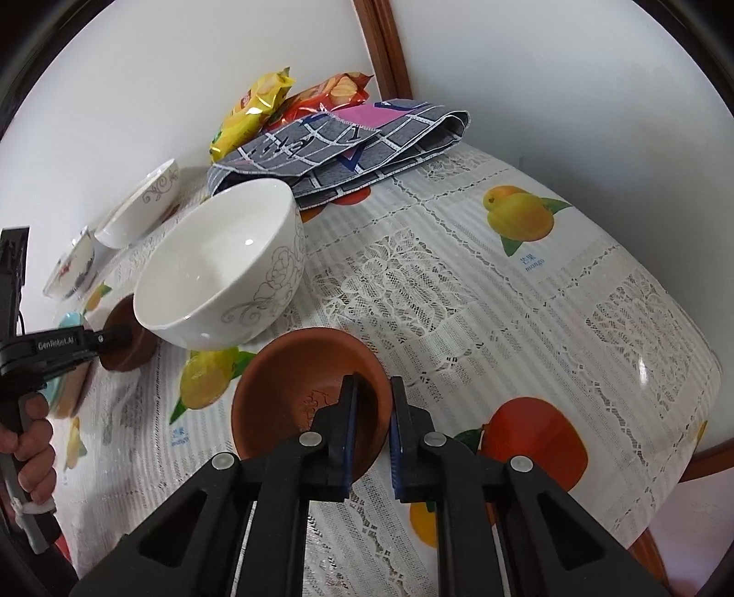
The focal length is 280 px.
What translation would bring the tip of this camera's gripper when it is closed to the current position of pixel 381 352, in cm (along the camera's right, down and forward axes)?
(0.3, -1.7, 1.3)

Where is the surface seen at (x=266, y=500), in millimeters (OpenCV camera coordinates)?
(-24, 43, 51)

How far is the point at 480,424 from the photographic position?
4.43 inches

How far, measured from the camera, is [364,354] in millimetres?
110

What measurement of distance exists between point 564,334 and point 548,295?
0.084 ft

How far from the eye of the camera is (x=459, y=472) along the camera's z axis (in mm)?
62

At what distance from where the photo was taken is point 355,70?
428mm

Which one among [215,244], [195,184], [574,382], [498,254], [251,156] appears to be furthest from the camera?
[195,184]

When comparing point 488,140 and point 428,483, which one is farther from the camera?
point 488,140

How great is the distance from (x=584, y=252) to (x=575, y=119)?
212 millimetres

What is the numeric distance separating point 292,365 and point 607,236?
8.82 inches

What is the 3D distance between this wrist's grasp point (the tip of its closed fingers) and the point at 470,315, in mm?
63

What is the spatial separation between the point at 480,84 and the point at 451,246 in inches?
13.43

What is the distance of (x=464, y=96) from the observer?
34.5 centimetres

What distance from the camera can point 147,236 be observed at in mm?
324

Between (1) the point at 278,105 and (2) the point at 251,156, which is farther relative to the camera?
(1) the point at 278,105

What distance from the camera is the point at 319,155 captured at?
0.241 metres

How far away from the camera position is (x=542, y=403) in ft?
0.357

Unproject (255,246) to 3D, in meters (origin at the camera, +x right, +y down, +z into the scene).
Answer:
(-0.081, -0.046, 0.181)

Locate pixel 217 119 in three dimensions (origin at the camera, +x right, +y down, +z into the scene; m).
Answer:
(-0.300, -0.373, 0.390)

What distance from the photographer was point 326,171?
0.760 feet

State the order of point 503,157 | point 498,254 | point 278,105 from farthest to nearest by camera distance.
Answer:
point 503,157 → point 278,105 → point 498,254

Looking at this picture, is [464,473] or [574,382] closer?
[464,473]

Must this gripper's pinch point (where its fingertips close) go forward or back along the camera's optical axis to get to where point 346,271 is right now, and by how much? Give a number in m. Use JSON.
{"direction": "forward", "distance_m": 0.051}

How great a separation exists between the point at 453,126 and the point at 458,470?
26.6 centimetres

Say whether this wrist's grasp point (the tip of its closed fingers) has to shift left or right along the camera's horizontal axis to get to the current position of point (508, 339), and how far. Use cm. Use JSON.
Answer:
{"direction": "right", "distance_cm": 6.7}

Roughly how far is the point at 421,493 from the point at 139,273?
0.388m
